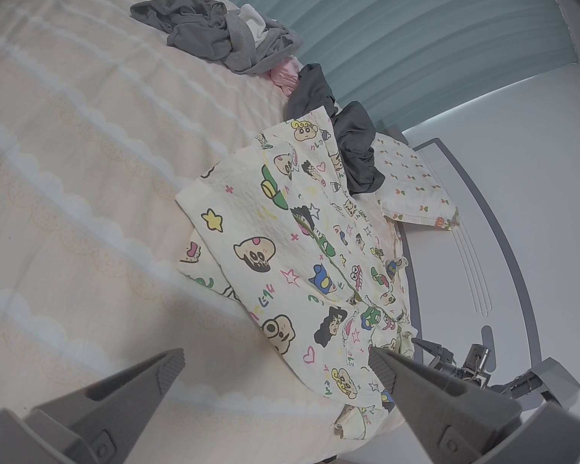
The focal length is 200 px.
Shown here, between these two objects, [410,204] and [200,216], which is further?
[410,204]

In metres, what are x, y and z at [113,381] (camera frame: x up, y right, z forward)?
(-0.048, -0.058, 0.038)

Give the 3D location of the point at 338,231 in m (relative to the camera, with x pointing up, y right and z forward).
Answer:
(0.002, 0.086, 0.349)

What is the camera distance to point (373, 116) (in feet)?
4.706

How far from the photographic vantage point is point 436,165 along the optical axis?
3.267 feet

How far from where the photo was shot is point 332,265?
29.1 cm

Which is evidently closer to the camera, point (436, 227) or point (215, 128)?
point (215, 128)

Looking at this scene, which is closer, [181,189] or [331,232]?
[181,189]

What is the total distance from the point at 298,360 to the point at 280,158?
0.796 ft

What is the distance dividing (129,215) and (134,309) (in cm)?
7.0

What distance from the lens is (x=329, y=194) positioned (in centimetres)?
38.5

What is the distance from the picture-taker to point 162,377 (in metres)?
0.062

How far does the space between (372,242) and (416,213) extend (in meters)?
0.448

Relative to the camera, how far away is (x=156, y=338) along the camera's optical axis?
10.5 centimetres

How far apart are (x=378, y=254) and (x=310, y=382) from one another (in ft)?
1.190

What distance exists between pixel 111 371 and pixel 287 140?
0.381 m

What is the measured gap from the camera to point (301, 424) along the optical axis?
0.155 m

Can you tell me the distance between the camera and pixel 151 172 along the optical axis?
0.476 ft

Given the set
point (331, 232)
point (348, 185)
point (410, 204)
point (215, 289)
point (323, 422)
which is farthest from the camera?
point (410, 204)

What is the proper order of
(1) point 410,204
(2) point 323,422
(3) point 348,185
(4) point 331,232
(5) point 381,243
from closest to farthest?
1. (2) point 323,422
2. (4) point 331,232
3. (3) point 348,185
4. (5) point 381,243
5. (1) point 410,204

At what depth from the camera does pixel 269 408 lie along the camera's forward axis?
0.458 feet

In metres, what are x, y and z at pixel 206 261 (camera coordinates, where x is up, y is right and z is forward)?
(-0.023, -0.068, 0.150)
